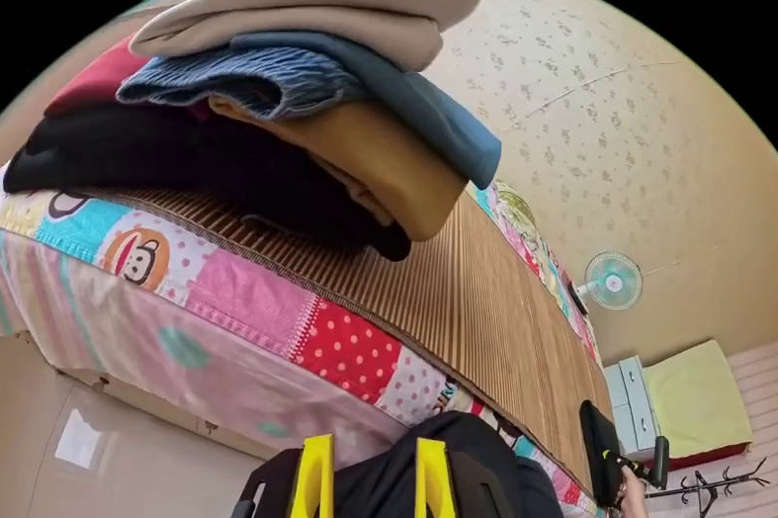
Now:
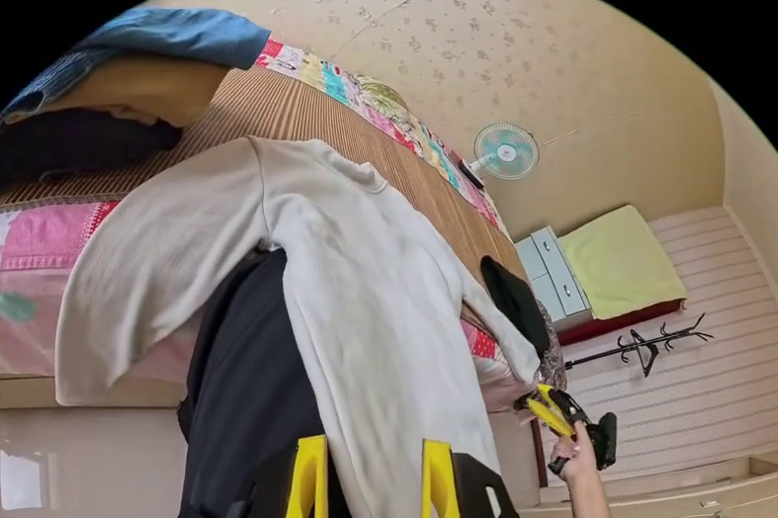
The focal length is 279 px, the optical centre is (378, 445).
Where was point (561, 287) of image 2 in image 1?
[639, 420]
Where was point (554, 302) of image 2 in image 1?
[629, 435]
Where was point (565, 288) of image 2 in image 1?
[642, 421]
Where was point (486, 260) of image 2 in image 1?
[586, 403]
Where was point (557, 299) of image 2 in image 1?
[633, 431]
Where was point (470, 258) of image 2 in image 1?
[572, 399]
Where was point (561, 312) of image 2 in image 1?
[634, 446]
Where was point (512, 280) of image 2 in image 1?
[604, 425]
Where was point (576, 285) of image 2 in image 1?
[653, 419]
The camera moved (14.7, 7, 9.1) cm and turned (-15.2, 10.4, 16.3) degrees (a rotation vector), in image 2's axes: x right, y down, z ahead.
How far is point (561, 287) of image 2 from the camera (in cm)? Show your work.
Match in image 1: (639, 420)
Lens distortion: too large to triangulate
Depth by eye ≈ 204.8 cm
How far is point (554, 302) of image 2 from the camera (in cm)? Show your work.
Match in image 1: (629, 435)
Lens distortion: too large to triangulate
Depth by eye ≈ 211.9 cm
